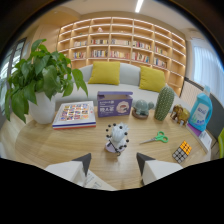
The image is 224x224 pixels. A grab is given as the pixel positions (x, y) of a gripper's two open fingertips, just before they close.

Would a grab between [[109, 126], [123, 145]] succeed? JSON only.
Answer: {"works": false, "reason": "blocked"}

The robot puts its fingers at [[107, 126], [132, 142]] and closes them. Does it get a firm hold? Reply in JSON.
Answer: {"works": false, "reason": "blocked"}

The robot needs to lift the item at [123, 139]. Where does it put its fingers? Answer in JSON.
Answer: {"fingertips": [[105, 140], [130, 127]]}

